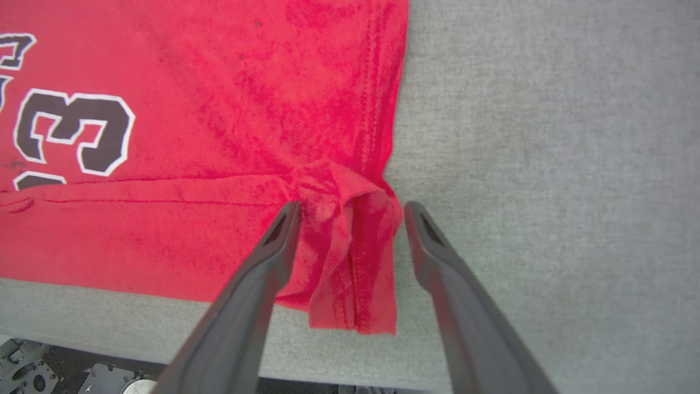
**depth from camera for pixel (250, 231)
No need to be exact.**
Its depth is about 13 centimeters.

